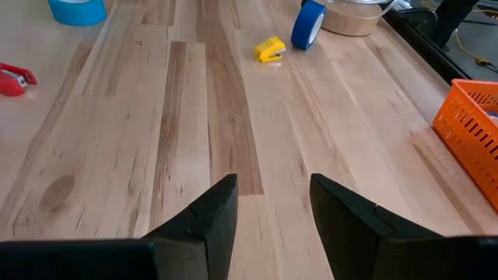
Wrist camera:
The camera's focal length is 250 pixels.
From the camera's perspective, should a hand pushing the blue tape roll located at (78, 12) sideways away from the gripper start on its left or right side? Format: JSON
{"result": "right"}
Is a right pan the correct fix for the orange basket located at (465, 127) being off-centre? Format: JSON
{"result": "yes"}
